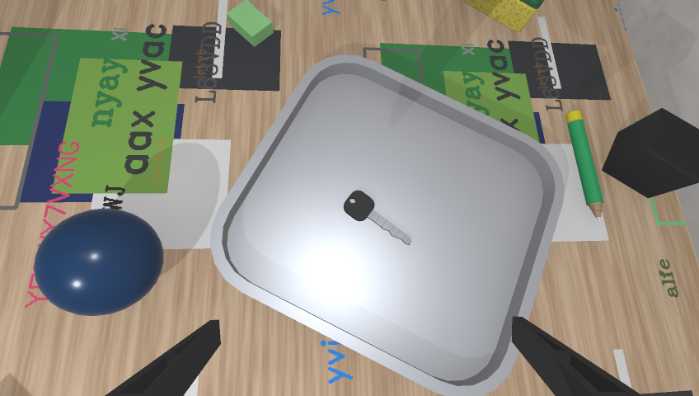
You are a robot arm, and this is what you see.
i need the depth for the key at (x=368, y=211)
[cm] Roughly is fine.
Roughly 24 cm from the viewpoint.

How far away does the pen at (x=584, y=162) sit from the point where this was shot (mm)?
It's roughly 260 mm from the lens.

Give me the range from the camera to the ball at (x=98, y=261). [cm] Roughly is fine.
About 16 cm.

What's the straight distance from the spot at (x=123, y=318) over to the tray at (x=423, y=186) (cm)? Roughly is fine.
Close to 21 cm.

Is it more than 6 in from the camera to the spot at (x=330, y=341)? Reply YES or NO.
YES

